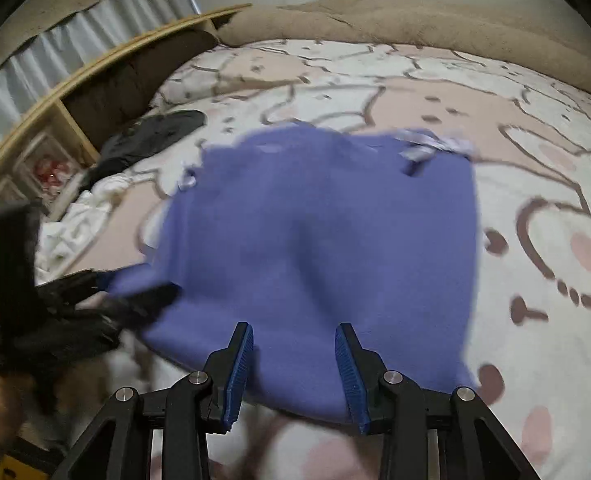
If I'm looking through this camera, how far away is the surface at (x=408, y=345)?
10.0 cm
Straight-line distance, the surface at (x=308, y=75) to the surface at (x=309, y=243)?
50.9 cm
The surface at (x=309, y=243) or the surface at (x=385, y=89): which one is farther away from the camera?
The surface at (x=385, y=89)
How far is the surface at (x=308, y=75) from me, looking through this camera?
48.2 cm
